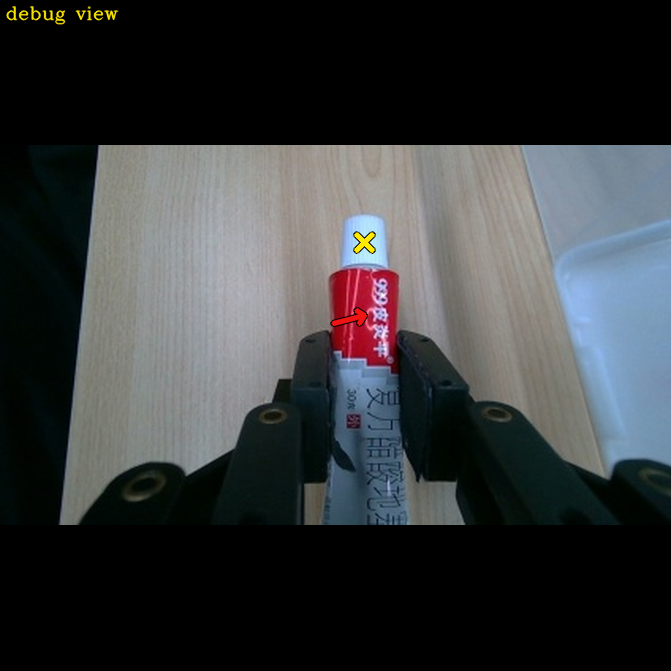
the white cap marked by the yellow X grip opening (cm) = 1.3
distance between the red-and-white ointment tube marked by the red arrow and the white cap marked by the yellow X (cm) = 2.4
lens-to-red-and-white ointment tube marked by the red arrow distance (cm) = 9.3
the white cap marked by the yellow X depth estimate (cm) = 10.2
